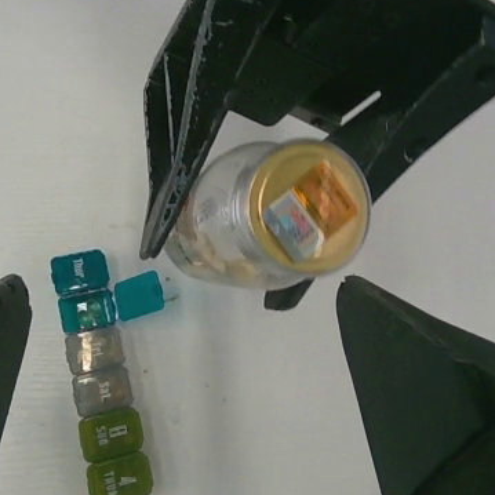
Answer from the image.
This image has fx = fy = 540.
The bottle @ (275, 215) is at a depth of 14.8 centimeters.
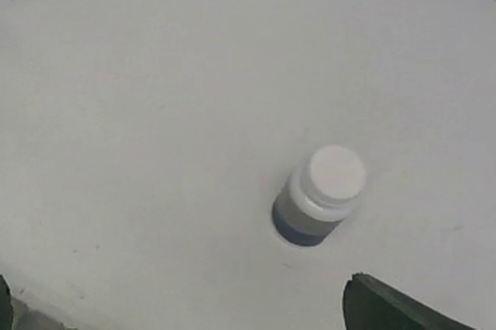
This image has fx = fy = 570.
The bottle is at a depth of 37.4 centimeters.
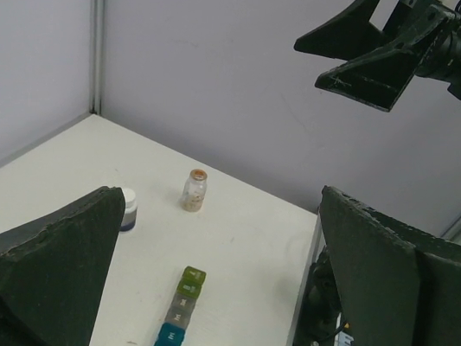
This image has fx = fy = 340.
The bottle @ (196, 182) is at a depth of 74.7 centimeters.
